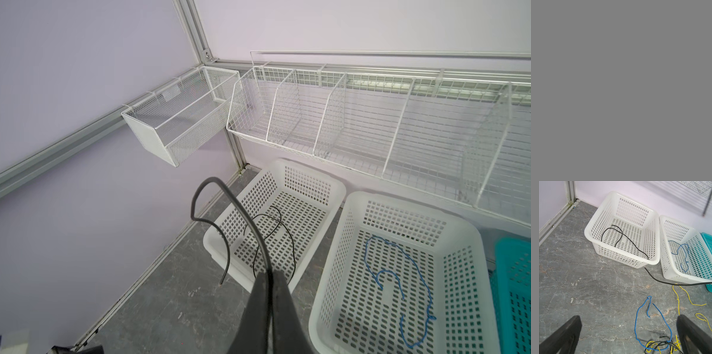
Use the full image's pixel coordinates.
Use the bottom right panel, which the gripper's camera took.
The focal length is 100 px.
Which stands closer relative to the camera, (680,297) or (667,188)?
(680,297)

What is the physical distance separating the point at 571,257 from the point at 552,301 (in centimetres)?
14.4

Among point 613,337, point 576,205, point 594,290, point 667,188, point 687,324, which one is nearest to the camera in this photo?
point 687,324

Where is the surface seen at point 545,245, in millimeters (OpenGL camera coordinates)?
(-285, 74, -349)

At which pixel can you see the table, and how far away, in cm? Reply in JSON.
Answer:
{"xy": [607, 296], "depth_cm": 33.1}

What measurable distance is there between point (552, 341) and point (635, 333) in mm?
287

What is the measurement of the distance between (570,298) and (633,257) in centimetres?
22.5

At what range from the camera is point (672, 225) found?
552 millimetres

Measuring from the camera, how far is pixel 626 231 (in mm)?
513

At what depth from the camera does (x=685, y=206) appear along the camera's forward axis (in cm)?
51.3

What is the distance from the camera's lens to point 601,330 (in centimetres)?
28.0

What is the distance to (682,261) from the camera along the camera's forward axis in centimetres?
53.7

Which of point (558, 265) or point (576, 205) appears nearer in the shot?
point (558, 265)

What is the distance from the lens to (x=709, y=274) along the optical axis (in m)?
0.45

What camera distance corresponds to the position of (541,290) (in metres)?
0.28

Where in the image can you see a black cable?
[622,234]

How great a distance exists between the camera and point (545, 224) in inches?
17.07

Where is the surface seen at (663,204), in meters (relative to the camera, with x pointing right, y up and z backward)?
(0.203, 0.318, -0.517)

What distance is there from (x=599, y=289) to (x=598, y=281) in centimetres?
2.7
